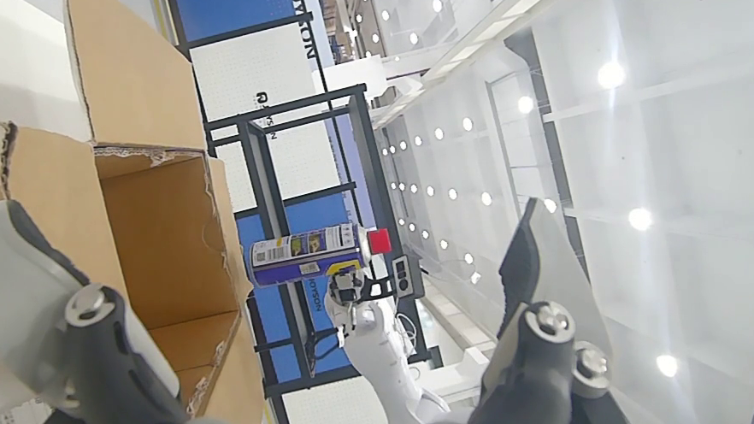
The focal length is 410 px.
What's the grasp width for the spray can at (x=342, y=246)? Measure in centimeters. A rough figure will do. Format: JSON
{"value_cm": 7}
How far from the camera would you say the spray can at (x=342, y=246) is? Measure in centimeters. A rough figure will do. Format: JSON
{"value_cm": 56}
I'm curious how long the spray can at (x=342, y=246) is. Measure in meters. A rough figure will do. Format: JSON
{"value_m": 0.20}
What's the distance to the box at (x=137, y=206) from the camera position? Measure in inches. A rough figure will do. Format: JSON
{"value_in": 22}
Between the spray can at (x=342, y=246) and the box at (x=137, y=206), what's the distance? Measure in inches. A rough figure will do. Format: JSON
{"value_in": 11}
